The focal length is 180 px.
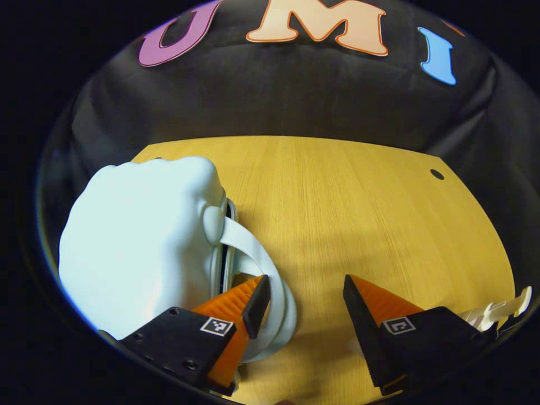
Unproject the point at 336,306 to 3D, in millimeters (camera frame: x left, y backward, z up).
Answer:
(-75, -174, -146)

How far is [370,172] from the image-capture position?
357 mm

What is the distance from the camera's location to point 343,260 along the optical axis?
219mm

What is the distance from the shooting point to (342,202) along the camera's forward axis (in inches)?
11.67

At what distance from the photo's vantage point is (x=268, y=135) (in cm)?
47.4

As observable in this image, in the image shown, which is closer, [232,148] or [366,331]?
[366,331]

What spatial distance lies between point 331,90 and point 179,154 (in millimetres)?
433

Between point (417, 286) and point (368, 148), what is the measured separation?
16.66 inches

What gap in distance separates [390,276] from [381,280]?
0.016 meters

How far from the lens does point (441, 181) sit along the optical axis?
335 millimetres

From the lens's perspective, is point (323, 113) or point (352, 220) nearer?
point (352, 220)

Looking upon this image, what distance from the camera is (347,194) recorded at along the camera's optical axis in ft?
1.016

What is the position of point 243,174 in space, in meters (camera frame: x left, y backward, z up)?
(0.056, -0.362, 0.065)

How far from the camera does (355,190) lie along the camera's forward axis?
12.50 inches

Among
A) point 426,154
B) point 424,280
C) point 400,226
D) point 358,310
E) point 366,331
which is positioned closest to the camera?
point 366,331

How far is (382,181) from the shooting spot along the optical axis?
1.093ft

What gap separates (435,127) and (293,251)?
0.638 m

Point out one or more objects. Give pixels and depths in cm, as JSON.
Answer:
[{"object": "wooden table", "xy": [350, 214], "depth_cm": 27.6}]
